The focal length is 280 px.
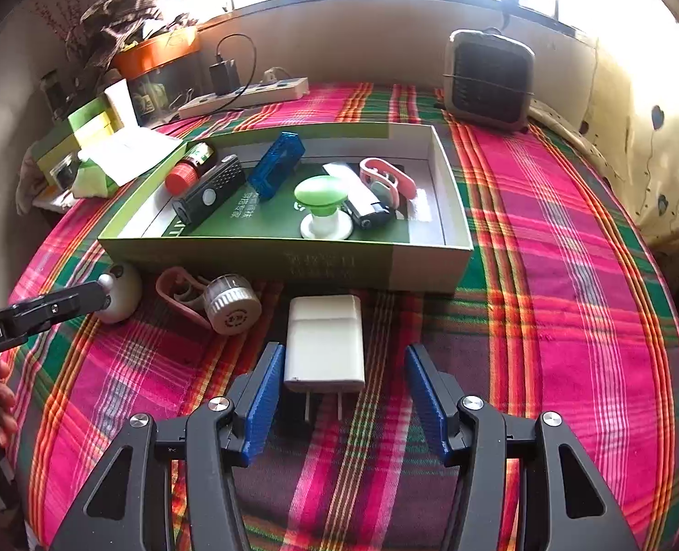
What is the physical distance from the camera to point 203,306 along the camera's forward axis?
0.140m

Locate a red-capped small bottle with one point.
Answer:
[186,172]

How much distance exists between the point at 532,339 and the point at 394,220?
114 mm

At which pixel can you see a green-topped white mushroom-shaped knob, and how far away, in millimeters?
[321,206], 150 millimeters

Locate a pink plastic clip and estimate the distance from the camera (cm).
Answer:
(179, 291), 14.4 cm

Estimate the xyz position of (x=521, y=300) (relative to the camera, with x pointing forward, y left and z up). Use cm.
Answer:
(13.8, -10.5, -1.4)

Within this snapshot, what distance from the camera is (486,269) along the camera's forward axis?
0.154m

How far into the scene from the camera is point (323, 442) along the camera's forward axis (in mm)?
104

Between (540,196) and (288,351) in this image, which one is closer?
(288,351)

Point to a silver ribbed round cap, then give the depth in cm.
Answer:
[232,305], 12.3 cm

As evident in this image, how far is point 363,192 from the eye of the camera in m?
0.187

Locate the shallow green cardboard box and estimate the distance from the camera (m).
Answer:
[275,259], 0.139 m

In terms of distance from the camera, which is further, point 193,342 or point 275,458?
point 193,342

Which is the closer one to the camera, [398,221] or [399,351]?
[399,351]

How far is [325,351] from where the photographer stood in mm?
110

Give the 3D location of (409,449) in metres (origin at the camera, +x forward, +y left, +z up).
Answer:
(0.099, -0.029, -0.072)

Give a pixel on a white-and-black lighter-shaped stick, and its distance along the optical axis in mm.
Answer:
(358, 200), 181 mm

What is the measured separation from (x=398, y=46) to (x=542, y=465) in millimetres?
613

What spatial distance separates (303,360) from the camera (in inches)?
4.26

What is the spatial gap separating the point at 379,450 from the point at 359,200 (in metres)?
0.146

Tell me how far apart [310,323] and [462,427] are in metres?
0.074

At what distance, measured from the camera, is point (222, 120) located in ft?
1.239

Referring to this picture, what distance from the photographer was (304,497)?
8.8cm
